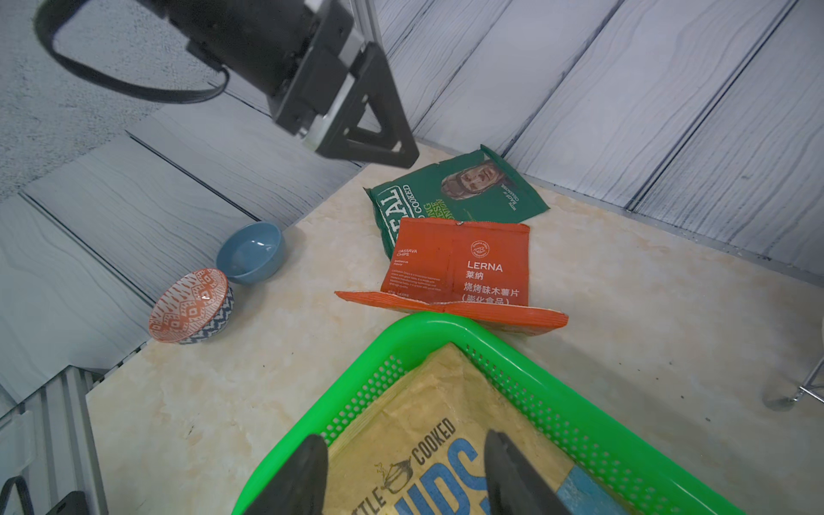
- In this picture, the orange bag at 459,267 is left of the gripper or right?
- right
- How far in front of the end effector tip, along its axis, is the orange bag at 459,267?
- about 12.3 in
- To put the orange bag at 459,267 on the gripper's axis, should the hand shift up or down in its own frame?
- down
